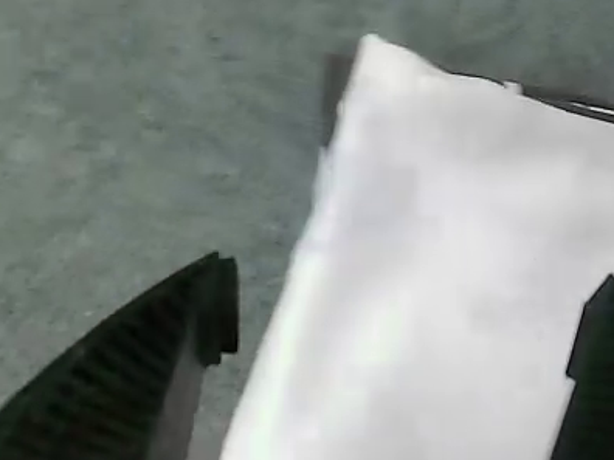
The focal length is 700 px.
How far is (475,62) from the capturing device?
24.6cm

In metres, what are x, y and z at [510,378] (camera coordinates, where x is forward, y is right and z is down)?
(0.240, 0.067, 0.049)

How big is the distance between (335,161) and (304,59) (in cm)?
4.2

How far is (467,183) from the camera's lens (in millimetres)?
225

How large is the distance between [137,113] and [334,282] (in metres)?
0.088

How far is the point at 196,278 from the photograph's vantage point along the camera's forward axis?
0.125 m

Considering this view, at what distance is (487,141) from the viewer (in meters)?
0.220

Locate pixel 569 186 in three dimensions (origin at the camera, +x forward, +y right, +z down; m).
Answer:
(0.226, 0.083, -0.014)

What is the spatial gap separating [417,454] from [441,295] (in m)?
0.054

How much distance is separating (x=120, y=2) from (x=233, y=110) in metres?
0.052

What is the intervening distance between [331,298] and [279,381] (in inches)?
1.27

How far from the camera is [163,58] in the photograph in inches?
9.22

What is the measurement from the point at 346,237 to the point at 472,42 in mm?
83

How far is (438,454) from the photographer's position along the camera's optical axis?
0.242 meters

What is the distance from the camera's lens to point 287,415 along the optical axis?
23.5 centimetres

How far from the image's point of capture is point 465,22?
243mm

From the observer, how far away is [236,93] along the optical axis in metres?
0.239

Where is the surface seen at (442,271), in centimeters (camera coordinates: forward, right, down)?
(23.1, 4.4, 1.3)
